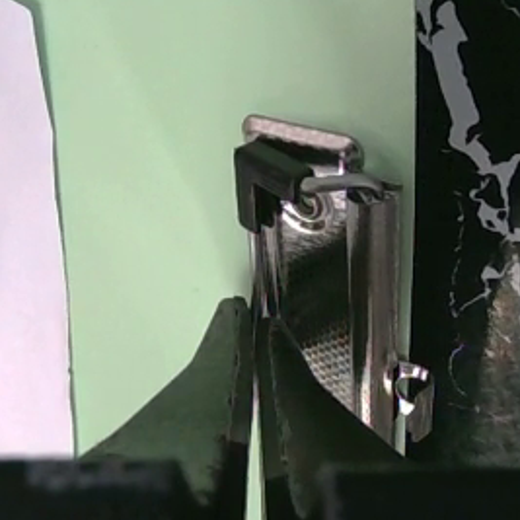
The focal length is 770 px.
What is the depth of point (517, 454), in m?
0.178
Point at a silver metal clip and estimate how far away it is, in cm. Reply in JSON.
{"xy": [324, 228], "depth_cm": 13.5}
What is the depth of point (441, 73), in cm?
14.8
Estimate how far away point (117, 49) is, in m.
0.174
